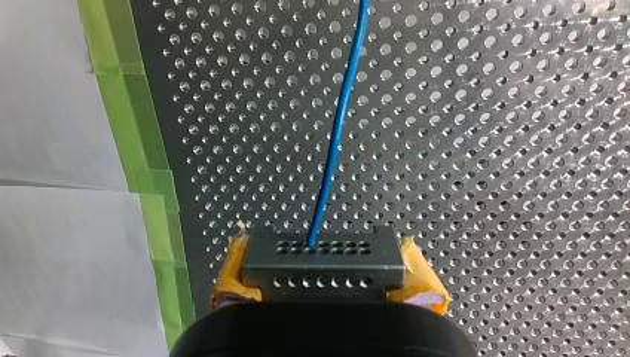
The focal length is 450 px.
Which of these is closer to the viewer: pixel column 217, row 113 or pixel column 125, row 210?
pixel column 217, row 113
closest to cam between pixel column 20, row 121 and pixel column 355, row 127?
pixel column 355, row 127
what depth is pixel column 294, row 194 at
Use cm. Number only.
43
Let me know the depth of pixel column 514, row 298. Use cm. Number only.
44
